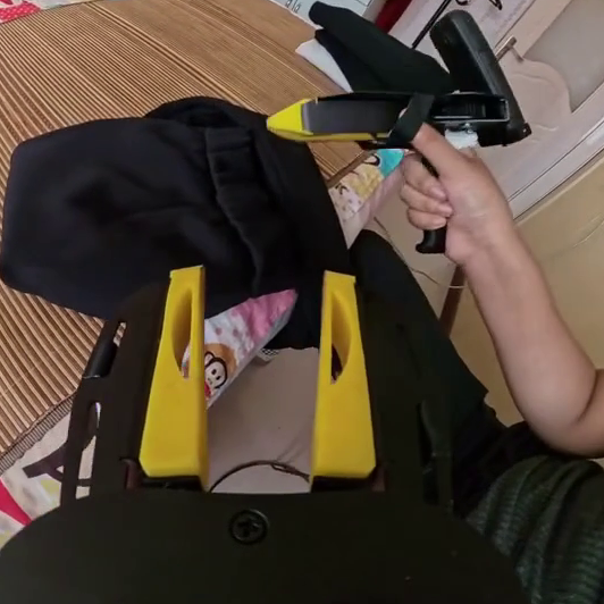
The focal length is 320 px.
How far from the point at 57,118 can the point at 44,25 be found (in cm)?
43.3

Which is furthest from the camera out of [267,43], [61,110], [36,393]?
[267,43]

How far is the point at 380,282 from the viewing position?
509mm

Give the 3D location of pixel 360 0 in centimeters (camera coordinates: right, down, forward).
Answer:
(41.9, -179.0, 139.4)

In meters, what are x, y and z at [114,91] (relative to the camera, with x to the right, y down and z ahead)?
(-0.323, -0.369, 0.424)

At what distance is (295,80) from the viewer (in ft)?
2.201

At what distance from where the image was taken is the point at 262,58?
661 millimetres

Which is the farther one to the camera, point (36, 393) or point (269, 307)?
point (269, 307)

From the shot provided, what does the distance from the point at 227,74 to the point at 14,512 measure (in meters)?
0.800

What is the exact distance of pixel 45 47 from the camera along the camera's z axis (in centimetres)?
39.3

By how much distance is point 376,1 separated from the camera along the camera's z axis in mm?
1390

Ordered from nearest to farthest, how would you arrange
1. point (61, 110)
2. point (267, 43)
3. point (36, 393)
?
point (36, 393) → point (61, 110) → point (267, 43)

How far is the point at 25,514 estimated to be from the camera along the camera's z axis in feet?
0.595

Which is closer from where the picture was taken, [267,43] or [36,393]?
[36,393]

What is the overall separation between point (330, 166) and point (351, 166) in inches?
2.17

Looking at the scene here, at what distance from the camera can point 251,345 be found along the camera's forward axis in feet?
1.257

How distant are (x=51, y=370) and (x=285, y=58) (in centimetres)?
87.5

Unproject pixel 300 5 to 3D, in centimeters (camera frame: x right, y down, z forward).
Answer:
(5.3, -195.1, 156.6)

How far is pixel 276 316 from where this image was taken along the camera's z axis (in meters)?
0.410

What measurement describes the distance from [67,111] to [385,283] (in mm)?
592

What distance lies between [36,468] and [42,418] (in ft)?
0.155

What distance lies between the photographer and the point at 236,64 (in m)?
0.605

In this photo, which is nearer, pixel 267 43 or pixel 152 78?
pixel 152 78
